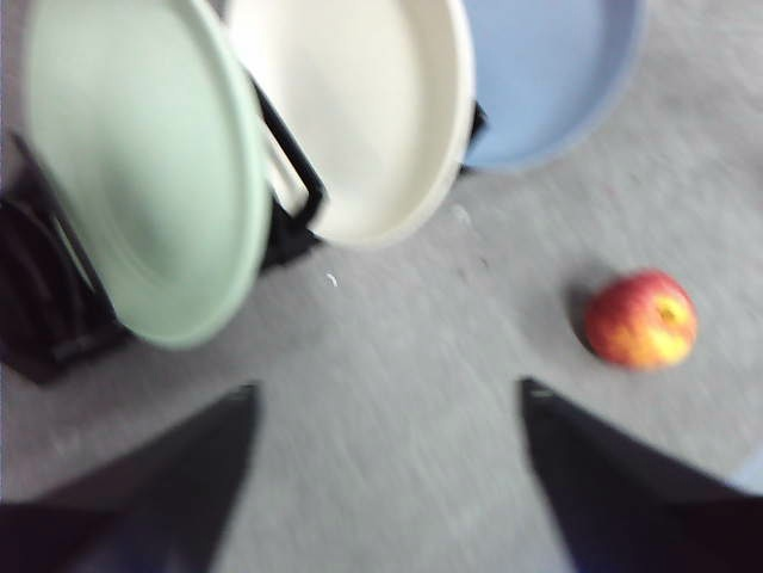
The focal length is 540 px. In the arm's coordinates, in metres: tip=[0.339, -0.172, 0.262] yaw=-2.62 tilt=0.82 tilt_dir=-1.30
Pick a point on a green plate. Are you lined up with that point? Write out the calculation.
Green plate: at (144, 167)
Where the gripper would land, going straight down: (293, 493)
Error right in the image ≈ -0.099 m
Error up in the image ≈ 0.155 m
Image right, in the arm's axes = (cos(yaw), sin(yaw)) = (cos(-2.62), sin(-2.62)) = (-0.867, -0.498)
Image up, in the arm's axes = (-sin(yaw), cos(yaw)) = (0.498, -0.867)
Move = error right × image right + error up × image up = -0.099 × (-0.867, -0.498) + 0.155 × (0.498, -0.867) = (0.163, -0.085) m
Target = tip + move = (0.339, -0.172) + (0.163, -0.085) = (0.502, -0.257) m
Distance to move = √(0.163² + (-0.085)²) = 0.184 m
Lined up (within 0.02 m)? 0.184 ≥ 0.02, so no
